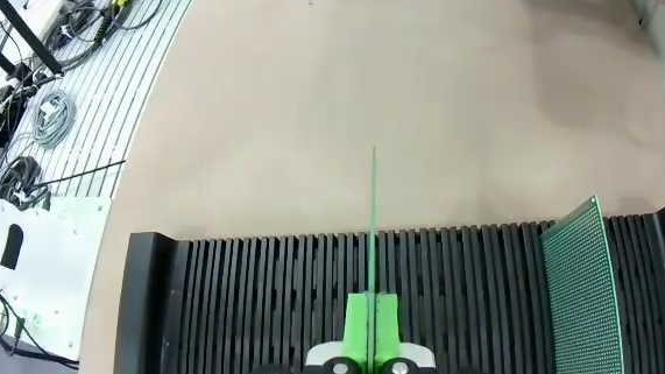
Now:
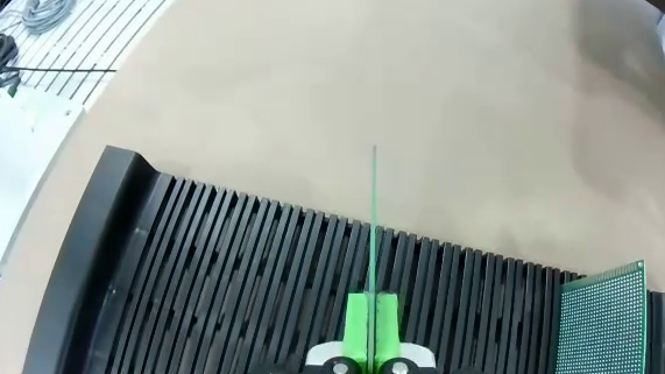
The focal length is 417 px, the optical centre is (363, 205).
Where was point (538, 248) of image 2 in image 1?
[517, 207]
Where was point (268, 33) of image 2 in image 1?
[236, 93]
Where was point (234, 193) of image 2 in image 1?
[240, 240]
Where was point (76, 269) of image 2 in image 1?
[133, 335]
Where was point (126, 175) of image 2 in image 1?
[152, 252]
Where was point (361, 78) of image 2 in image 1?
[322, 106]
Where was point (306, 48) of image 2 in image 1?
[270, 95]
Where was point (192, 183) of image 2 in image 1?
[206, 242]
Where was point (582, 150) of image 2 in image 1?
[543, 100]
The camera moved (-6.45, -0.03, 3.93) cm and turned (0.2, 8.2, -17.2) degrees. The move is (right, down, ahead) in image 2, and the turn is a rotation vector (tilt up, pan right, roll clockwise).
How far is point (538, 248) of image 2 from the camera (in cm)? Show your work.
In image 1: (517, 207)
Lens distortion: too large to triangulate
Depth by eye: about 31.1 cm
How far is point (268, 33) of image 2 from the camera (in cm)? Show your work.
In image 1: (236, 93)
Lens distortion: too large to triangulate
Depth by eye: about 36.7 cm
